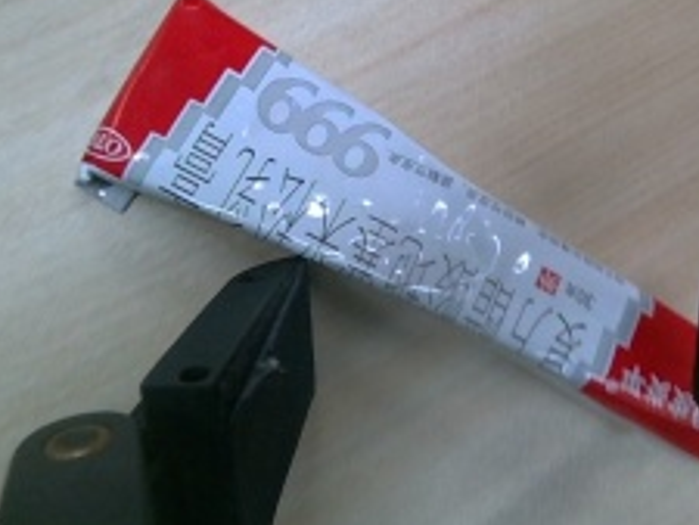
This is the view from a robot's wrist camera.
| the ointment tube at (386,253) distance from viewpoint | 4.2 in. |
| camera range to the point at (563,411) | 4.8 in. |
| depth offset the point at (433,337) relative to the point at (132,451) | 2.0 in. |
